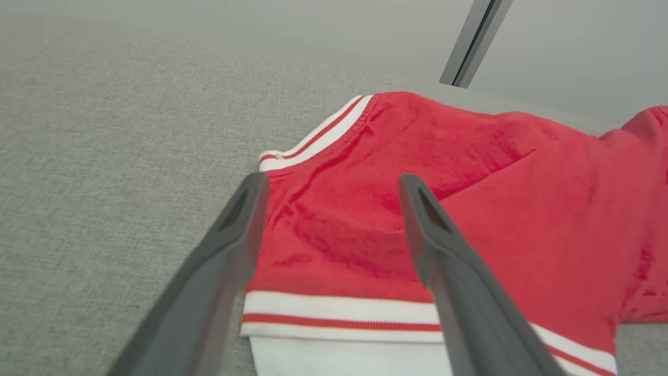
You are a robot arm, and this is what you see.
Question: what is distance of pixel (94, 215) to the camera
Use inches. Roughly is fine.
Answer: 7 in

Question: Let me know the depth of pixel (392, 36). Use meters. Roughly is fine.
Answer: 0.63 m

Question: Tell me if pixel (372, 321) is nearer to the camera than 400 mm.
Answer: yes

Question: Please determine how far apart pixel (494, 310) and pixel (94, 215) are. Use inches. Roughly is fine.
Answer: 7 in

